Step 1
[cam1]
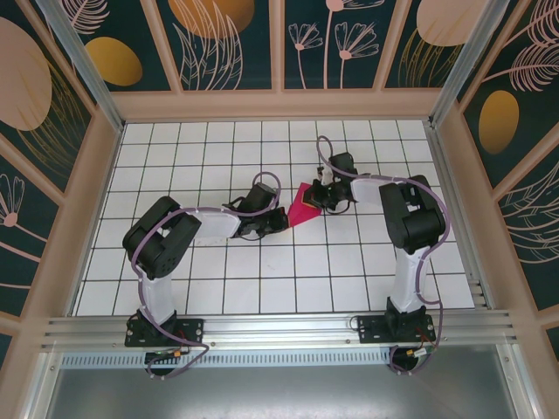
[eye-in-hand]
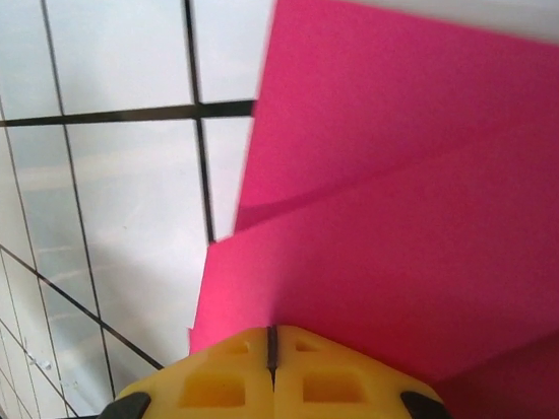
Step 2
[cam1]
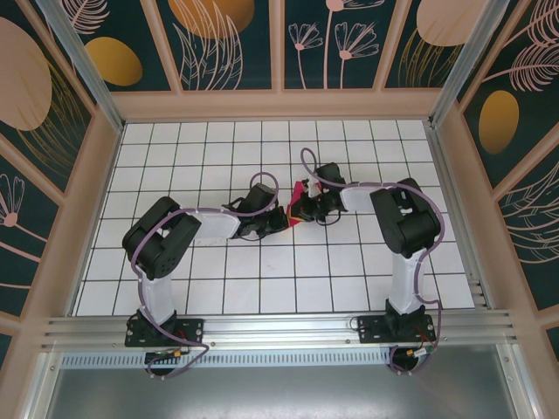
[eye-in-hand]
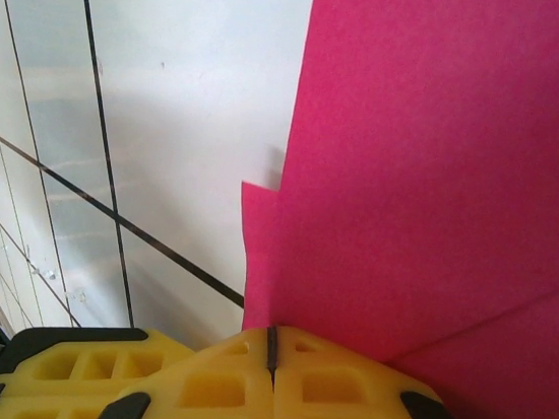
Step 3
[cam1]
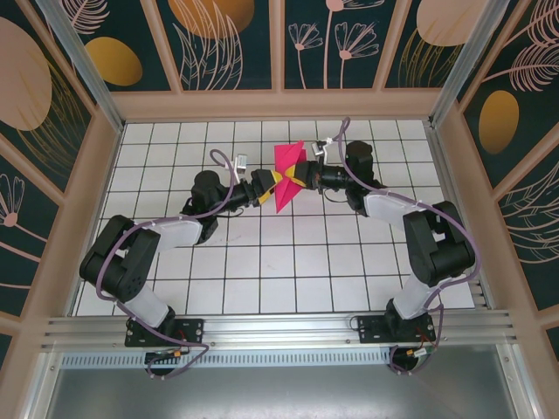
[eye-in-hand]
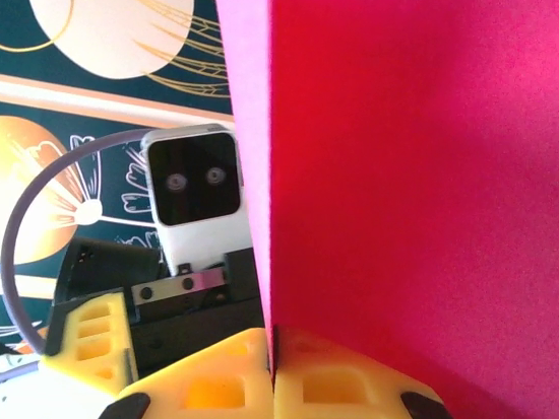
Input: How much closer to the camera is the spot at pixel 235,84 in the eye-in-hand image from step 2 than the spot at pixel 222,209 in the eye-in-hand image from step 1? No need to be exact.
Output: 25 millimeters
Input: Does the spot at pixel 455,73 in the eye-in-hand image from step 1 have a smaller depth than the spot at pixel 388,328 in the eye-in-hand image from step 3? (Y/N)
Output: Y
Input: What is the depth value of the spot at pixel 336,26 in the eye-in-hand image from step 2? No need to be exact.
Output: 61 millimeters
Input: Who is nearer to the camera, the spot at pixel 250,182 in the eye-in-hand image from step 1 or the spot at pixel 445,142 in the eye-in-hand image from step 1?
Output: the spot at pixel 445,142 in the eye-in-hand image from step 1
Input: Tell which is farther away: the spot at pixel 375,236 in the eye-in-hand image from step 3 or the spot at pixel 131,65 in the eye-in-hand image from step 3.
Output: the spot at pixel 131,65 in the eye-in-hand image from step 3
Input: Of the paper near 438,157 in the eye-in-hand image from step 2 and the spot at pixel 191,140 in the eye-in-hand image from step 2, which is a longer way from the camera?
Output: the spot at pixel 191,140 in the eye-in-hand image from step 2
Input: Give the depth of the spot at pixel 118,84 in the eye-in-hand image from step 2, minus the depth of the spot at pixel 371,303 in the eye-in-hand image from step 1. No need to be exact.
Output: 49 millimeters
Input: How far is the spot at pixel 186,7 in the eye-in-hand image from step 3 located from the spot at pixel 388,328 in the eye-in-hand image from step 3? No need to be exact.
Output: 639 millimeters
